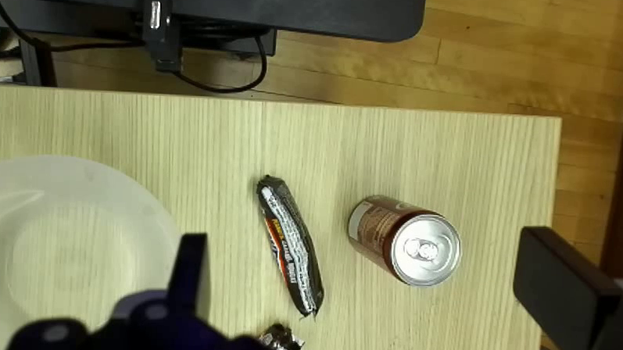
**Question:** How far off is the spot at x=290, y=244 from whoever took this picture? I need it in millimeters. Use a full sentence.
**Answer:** From where the picture was taken, the spot at x=290, y=244 is about 474mm away.

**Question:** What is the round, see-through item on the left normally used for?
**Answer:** Holding food

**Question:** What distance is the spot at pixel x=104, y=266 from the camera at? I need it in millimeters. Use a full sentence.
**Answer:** The spot at pixel x=104, y=266 appears at a camera distance of 464mm.

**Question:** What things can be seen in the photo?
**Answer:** A drink can, a long item in a dark wrapper, a translucent bowl, part of another shiny dark item, a light wooden tabletop, a black piece of furniture with a cable, a wooden floor and parts of a black gripper.

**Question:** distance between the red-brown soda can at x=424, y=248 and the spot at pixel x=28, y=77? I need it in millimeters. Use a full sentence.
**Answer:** The 3D distance between the red-brown soda can at x=424, y=248 and the spot at pixel x=28, y=77 comes to 878mm.

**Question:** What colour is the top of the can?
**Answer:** Silver

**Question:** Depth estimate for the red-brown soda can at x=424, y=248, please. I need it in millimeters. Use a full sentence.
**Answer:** In this image, the depth of the red-brown soda can at x=424, y=248 is roughly 421mm.

